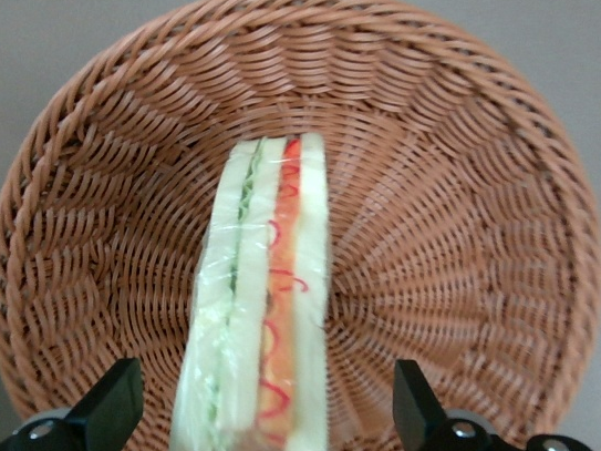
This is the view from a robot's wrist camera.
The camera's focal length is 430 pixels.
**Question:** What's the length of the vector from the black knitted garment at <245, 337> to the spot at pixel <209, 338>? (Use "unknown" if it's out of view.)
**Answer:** unknown

